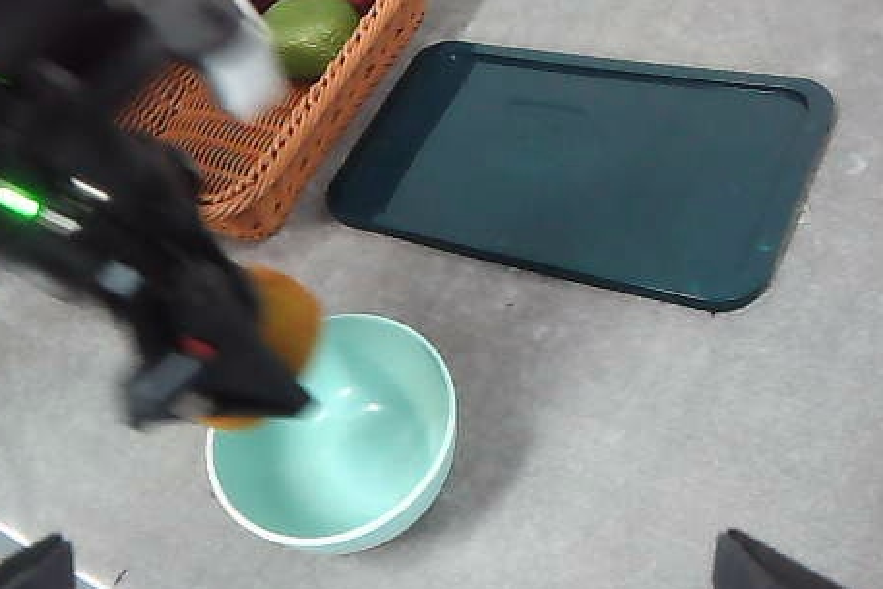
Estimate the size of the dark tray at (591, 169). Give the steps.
Physical size ≈ 26.9 cm
Opposite edges: (379, 111), (800, 205)
Size in pixels = √((800 − 379)² + (205 − 111)²) = 431 px
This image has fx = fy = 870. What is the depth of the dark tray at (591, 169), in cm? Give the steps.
Distance from the camera = focal length × physical size ÷ size in pixels = 870 × 26.9 ÷ 431 = 54.3 cm
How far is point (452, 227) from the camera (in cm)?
51.3
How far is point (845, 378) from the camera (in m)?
0.40
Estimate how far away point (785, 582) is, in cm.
10.3
